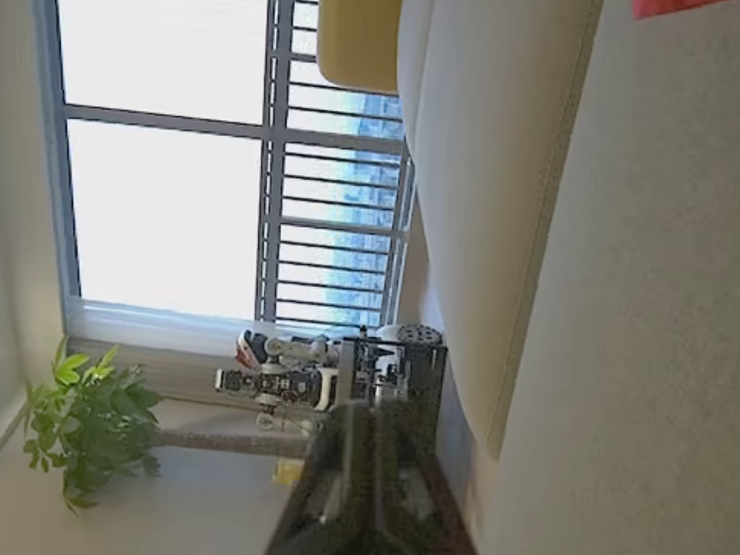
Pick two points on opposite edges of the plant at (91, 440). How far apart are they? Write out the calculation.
True size ≈ 72.4 cm
Edge pixels: (90, 507), (93, 364)
Size in pixels = √((93 − 90)² + (507 − 364)²) = 143 px
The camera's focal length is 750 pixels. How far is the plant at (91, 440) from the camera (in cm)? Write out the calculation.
Distance from the camera = focal length × true size ÷ size in pixels = 750 × 72.4 ÷ 143 = 379.7 cm
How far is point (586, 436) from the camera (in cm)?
31.6
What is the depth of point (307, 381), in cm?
330.0
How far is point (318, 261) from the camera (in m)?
4.44
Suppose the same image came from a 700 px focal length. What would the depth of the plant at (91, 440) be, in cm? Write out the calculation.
Distance from the camera = focal length × true size ÷ size in pixels = 700 × 72.4 ÷ 143 = 354.4 cm
